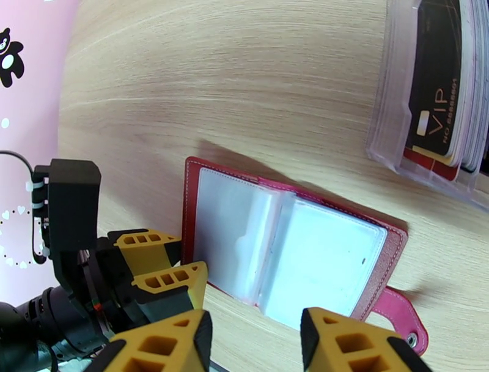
How far must you still advance to be level with the black card at x=433, y=100? I need it in centimetres. Use a full sentence.
=> The forward distance from the fingertips along the gripper's axis to the black card at x=433, y=100 is 2.5 cm.
Is the tool tip left of the card holder at x=280, y=248?
=> Yes
Compute the x-y correction (end-effector frame, no approach) needed to point the gripper at the black card at x=433, y=100. I need it in centimetres. Use a full sentence.
=> Aligning the claw with the black card at x=433, y=100 in the end effector's frame takes 6.8 cm right and 8.2 cm up.
remaining TCP advance to the card holder at x=280, y=248? I need it in centimetres. Use a full sentence.
=> The axial distance from the jaws to the card holder at x=280, y=248 is 7.3 cm.
